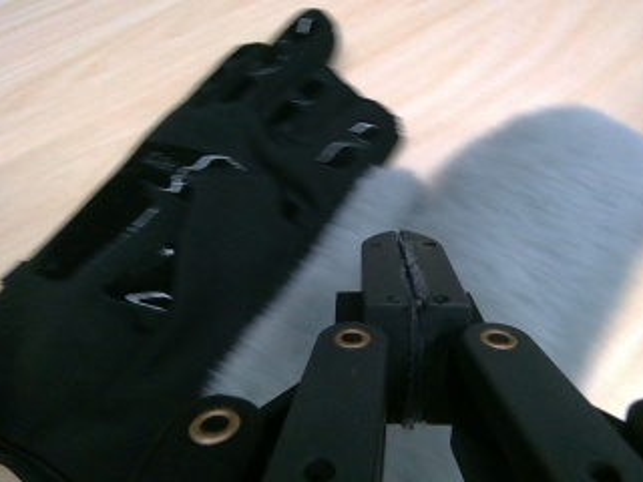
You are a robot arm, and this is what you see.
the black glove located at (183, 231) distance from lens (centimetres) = 16.7
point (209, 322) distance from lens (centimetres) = 15.1
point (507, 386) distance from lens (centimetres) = 5.8
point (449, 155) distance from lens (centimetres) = 19.2
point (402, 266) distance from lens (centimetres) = 9.3
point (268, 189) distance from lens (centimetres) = 17.4
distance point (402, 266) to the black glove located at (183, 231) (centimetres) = 10.1
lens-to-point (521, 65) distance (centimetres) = 21.7
